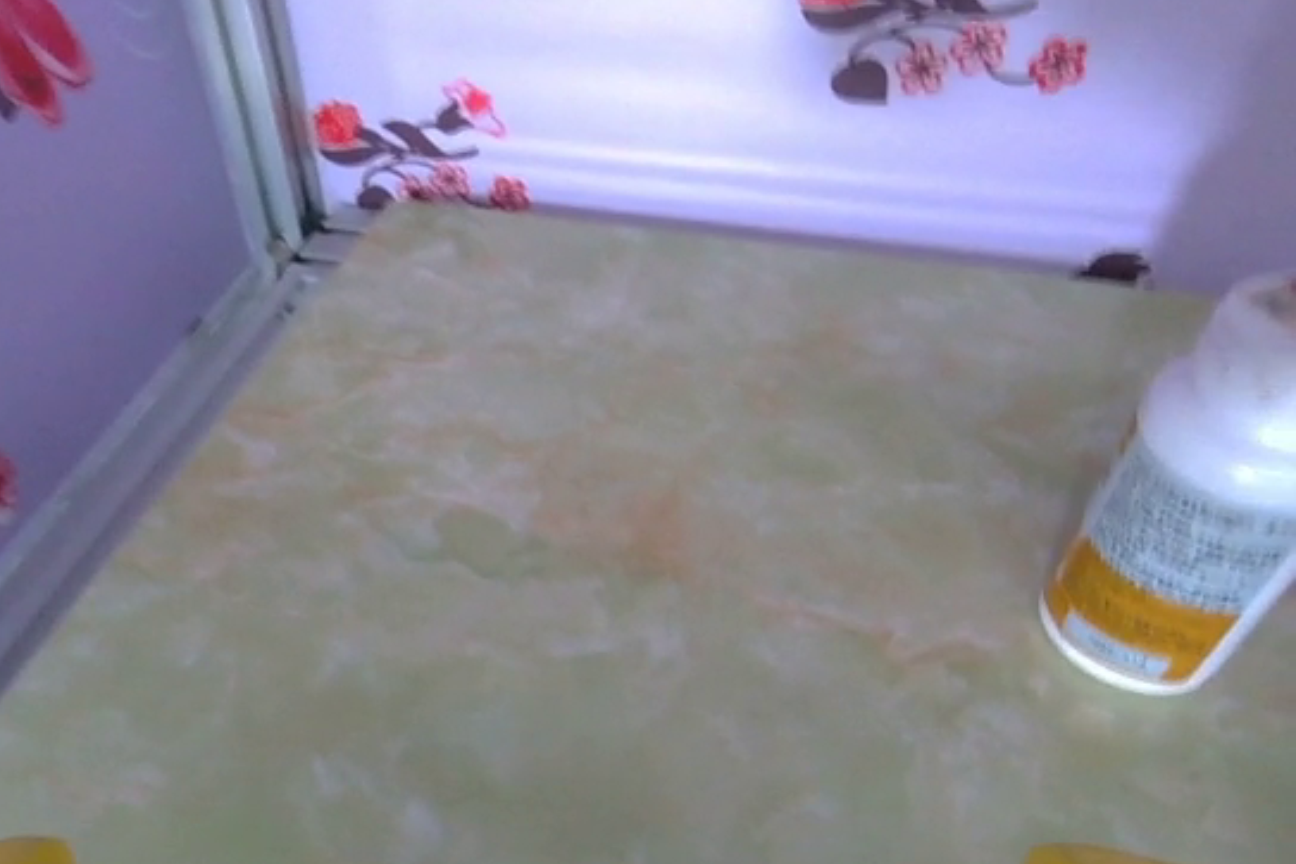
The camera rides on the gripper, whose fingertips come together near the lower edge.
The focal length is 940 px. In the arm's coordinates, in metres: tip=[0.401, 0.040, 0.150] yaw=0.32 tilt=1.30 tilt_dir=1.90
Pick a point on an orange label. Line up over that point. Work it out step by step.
Orange label: at (1147, 610)
Going straight down, the gripper lands: below the image
Error right in the image ≈ 0.155 m
Error up in the image ≈ 0.116 m
Image right, in the arm's axes = (cos(yaw), sin(yaw)) = (cos(0.32), sin(0.32)) = (0.949, 0.315)
Image up, in the arm's axes = (-sin(yaw), cos(yaw)) = (-0.315, 0.949)
Move = error right × image right + error up × image up = 0.155 × (0.949, 0.315) + 0.116 × (-0.315, 0.949) = (0.111, 0.159) m
New position = tip + move = (0.401, 0.040) + (0.111, 0.159) = (0.512, 0.199) m
Distance to move = √(0.111² + 0.159²) = 0.194 m
Lined up to begin with (within 0.02 m)? 0.194 ≥ 0.02, so no
